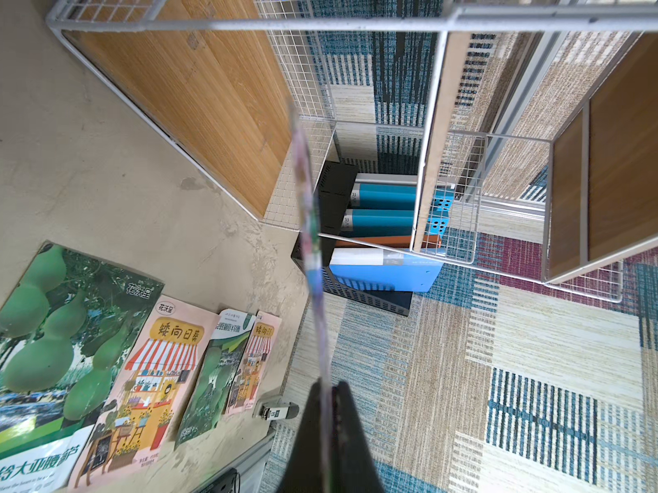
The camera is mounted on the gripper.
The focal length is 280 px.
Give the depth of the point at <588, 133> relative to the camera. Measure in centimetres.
29.8 cm, roughly.
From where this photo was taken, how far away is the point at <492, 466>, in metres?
0.633 m.
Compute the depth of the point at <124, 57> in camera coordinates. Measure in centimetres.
The point at <124, 57> sits about 20.8 cm away.
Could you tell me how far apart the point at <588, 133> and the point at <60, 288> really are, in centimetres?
51.9 cm
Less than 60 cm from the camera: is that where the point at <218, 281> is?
yep
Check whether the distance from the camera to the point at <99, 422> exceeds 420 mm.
nope
